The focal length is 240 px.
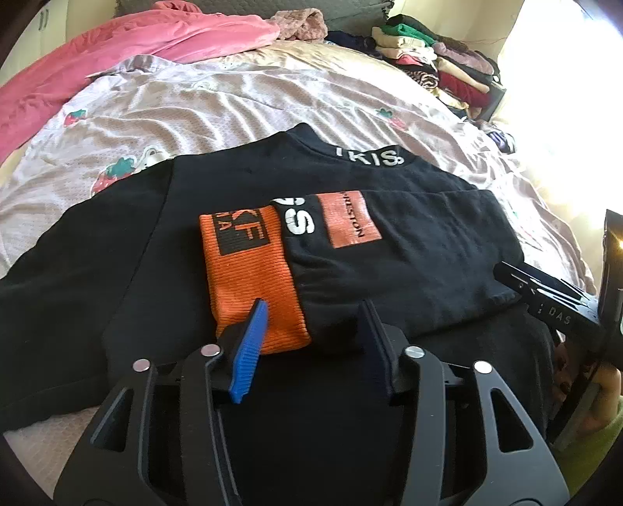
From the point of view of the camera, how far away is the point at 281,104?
273 mm

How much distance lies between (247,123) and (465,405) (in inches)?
11.15

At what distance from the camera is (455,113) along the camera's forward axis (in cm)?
126.8

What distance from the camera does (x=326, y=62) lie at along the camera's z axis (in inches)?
25.47

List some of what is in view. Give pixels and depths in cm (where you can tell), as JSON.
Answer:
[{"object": "pink blanket", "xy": [129, 51]}, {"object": "orange cuff", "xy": [253, 280], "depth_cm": 12.6}, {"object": "black sweatshirt", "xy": [409, 249], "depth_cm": 17.2}]

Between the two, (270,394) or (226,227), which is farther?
(226,227)

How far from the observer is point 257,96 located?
0.272 metres

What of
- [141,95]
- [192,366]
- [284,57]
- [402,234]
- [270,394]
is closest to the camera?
[192,366]

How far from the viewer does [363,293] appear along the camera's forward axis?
0.140 m

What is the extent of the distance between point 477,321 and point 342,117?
29.3cm

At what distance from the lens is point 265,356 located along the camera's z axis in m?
0.109

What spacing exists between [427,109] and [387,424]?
64.1 centimetres

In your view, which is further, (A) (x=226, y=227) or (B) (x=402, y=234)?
(B) (x=402, y=234)

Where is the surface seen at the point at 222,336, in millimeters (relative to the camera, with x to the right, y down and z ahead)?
(-34, 35, 85)

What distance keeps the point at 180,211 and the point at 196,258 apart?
0.038m

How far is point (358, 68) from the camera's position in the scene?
2.375 ft

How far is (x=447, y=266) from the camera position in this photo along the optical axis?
6.91 inches

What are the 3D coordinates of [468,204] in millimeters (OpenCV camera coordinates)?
(178, -49, 227)
